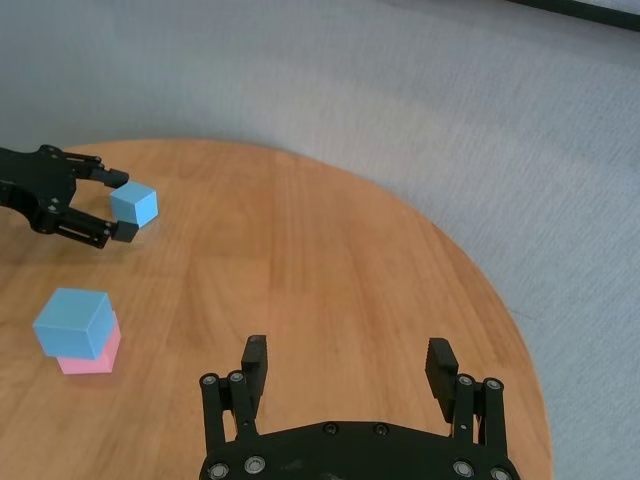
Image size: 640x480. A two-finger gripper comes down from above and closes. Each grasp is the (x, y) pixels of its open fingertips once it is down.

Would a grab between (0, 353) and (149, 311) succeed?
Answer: Yes

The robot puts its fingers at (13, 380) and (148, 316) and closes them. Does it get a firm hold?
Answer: Yes

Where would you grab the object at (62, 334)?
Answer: [[32, 332], [131, 346]]

